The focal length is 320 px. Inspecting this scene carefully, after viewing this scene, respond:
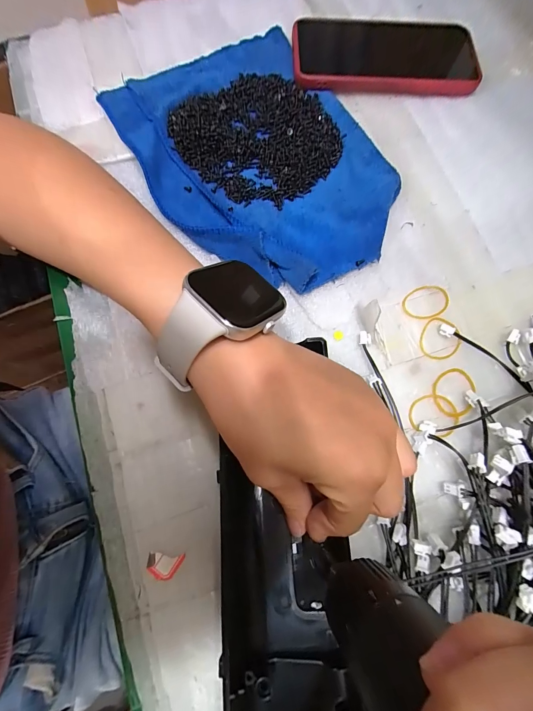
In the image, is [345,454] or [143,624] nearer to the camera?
[345,454]

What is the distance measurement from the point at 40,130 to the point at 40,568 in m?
0.342

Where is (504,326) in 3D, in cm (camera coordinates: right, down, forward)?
(17.0, -2.1, 23.3)

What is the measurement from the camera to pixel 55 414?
1.225ft

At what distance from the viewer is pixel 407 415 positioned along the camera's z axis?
0.214 m

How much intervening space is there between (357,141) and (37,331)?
552 mm

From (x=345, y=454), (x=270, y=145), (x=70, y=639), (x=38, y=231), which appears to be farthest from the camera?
(x=70, y=639)

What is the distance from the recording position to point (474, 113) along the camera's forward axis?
28.0 centimetres

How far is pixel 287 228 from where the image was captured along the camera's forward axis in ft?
0.803

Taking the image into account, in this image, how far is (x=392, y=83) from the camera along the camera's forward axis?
0.277m

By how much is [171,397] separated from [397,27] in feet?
1.242

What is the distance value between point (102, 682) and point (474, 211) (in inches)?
21.38

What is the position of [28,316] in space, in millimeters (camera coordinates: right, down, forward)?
(-369, -61, 503)

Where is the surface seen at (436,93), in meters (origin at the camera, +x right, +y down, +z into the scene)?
(0.148, -0.228, 0.282)

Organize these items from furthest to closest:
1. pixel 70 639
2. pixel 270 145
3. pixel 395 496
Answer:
pixel 70 639 → pixel 270 145 → pixel 395 496

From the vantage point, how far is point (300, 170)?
0.817ft

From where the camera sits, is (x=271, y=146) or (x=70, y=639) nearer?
(x=271, y=146)

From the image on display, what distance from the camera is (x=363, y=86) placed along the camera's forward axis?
277 mm

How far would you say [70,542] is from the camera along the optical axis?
29.9 cm

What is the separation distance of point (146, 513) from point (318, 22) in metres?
0.413

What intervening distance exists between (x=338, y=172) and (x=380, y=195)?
0.043m

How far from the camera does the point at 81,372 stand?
22.2cm

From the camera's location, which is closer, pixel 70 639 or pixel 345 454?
pixel 345 454
